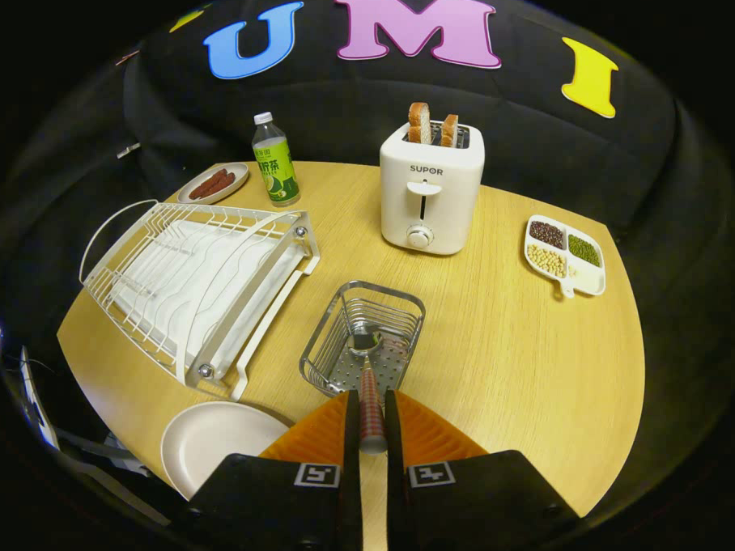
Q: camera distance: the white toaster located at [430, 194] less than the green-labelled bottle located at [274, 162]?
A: yes
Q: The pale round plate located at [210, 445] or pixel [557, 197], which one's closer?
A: The pale round plate located at [210, 445], it seems.
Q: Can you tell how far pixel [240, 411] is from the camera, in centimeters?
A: 21.1 centimeters.
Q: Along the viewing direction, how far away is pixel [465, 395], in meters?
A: Close to 0.223 meters.
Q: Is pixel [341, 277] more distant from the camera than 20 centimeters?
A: yes
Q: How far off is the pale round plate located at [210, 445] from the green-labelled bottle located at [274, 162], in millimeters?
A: Estimated: 468 millimeters.
